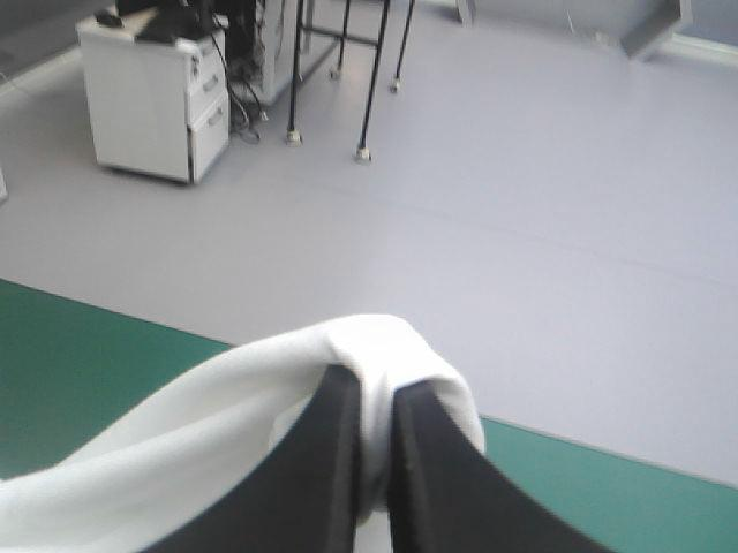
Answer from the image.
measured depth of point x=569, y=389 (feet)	6
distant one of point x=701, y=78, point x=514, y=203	point x=701, y=78
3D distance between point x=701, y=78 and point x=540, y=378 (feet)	11
